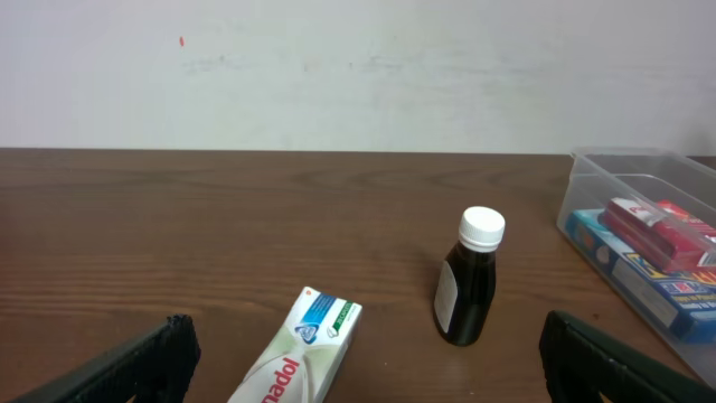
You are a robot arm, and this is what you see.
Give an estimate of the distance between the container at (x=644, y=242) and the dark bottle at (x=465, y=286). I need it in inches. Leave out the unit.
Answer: 7.8
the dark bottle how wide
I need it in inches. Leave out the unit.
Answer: 1.6
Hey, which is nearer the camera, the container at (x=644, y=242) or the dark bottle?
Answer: dark bottle
